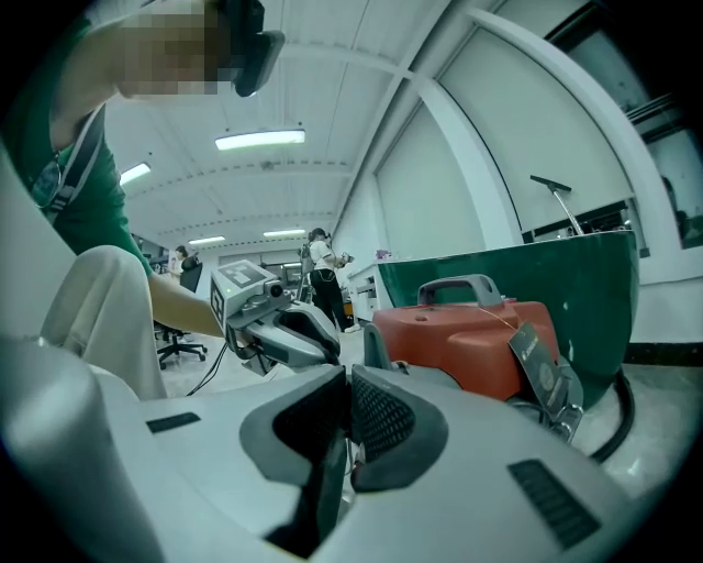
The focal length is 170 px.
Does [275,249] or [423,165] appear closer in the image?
[423,165]

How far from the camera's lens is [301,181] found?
117.89 inches

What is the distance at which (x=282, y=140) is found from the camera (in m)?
1.641

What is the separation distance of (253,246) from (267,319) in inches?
223.59

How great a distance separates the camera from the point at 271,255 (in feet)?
16.707

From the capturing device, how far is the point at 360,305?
6.791 feet

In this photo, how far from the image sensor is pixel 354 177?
110.76 inches

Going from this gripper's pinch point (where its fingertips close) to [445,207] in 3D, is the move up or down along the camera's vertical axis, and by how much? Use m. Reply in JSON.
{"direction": "up", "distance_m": 0.802}

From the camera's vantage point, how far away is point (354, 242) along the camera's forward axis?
3.499m

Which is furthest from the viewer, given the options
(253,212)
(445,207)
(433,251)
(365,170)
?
(253,212)

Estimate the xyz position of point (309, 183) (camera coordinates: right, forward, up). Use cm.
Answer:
(-86.5, 307.1, 211.2)

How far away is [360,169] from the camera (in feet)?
8.970

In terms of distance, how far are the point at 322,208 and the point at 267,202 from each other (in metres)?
1.419

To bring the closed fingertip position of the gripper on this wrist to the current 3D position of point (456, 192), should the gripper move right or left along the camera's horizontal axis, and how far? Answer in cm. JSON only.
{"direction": "right", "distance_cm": 95.3}

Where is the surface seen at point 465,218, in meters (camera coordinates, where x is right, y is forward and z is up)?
(0.977, 1.207, 0.574)

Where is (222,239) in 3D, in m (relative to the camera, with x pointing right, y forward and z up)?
(-3.683, 3.985, 1.322)

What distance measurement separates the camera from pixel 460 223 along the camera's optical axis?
4.143 ft

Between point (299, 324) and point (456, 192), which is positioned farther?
point (456, 192)

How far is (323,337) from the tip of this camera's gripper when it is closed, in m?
0.082

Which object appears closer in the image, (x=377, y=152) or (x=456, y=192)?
(x=456, y=192)

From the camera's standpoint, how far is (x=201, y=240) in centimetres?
369.4

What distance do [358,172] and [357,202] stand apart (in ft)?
1.951

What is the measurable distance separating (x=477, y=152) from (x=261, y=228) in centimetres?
482.7

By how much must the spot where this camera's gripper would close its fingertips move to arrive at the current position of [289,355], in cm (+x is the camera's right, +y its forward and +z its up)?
(-5.7, 5.3, -2.0)

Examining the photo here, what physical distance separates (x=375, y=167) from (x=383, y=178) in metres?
0.304

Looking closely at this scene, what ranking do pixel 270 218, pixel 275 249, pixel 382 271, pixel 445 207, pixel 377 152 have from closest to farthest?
pixel 382 271, pixel 445 207, pixel 377 152, pixel 270 218, pixel 275 249

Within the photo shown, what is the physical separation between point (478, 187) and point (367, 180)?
82.90 inches
